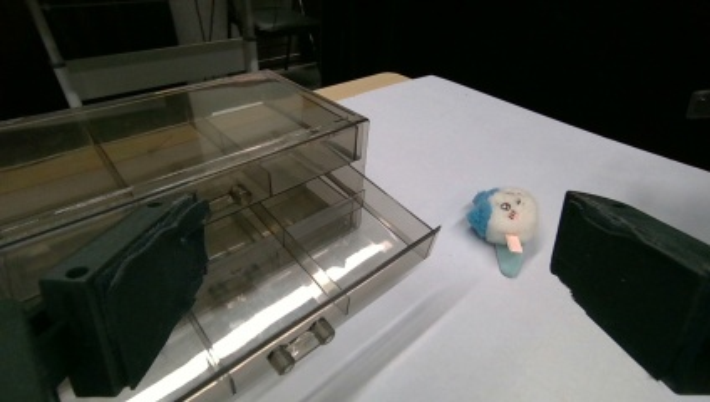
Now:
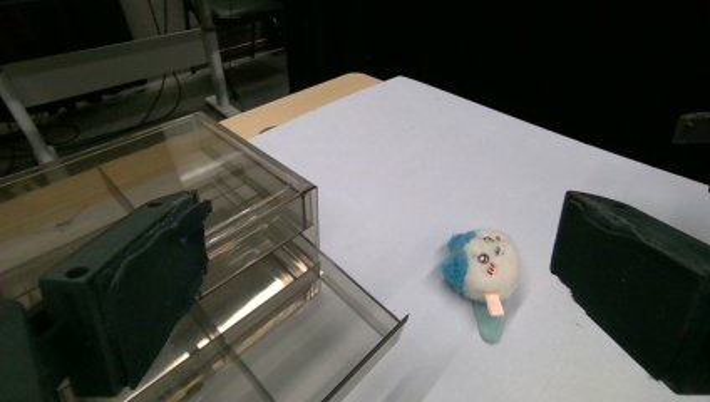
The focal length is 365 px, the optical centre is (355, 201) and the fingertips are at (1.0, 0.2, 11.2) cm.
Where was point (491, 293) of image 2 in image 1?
[511, 235]
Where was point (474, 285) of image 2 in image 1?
[497, 228]
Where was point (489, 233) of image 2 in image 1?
[511, 189]
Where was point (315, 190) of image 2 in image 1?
[367, 123]
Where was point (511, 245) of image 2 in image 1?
[531, 198]
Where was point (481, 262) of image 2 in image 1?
[504, 209]
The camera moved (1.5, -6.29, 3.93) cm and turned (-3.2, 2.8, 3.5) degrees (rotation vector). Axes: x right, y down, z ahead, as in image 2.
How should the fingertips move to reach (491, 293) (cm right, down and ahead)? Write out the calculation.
Same point in image 1: (511, 235)
Lens distortion: small
Corrected for the turn = (511, 235) rotated by (3.2, -2.8, -3.5) degrees = (491, 205)
Disparity in y = 205 - 293 = -88 px
Pixels from centre = 205 - 201 = 4 px
Depth = (focal length * move down - pixels from centre * move ahead) / disparity = (365 * (-6.29) - 4 * 3.93) / (-88) = (-2295.85 - 15.72) / (-88) = -2311.57 / (-88) = 26.3 cm
Right of the camera = (x - centre x) * depth / focal length = (491 - 355) * 26.3 / 365 = 9.8 cm
Down from the camera = (y - centre y) * depth / focal length = (293 - 201) * 26.3 / 365 = 6.6 cm
From the fingertips = (right, down, depth) - fingertips = (9.8, 6.6, 26.3) - (1.0, 0.2, 11.2) = (8.8, 6.4, 15.1) cm
Between the fingers? no
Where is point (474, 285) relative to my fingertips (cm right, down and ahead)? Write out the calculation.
Same point in image 1: (497, 228)
Lens distortion: small
Corrected for the turn = (497, 228) rotated by (3.2, -2.8, -3.5) degrees = (477, 199)
Disparity in y = 199 - 285 = -86 px
Pixels from centre = 199 - 201 = -2 px
Depth = (focal length * move down - pixels from centre * move ahead) / disparity = (365 * (-6.29) - (-2) * 3.93) / (-86) = (-2295.85 - (-7.86)) / (-86) = -2287.99 / (-86) = 26.6 cm
Right of the camera = (x - centre x) * depth / focal length = (474 - 355) * 26.6 / 365 = 8.7 cm
Down from the camera = (y - centre y) * depth / focal length = (285 - 201) * 26.6 / 365 = 6.1 cm
From the fingertips = (right, down, depth) - fingertips = (8.7, 6.1, 26.6) - (1.0, 0.2, 11.2) = (7.7, 5.9, 15.4) cm
Between the fingers? no
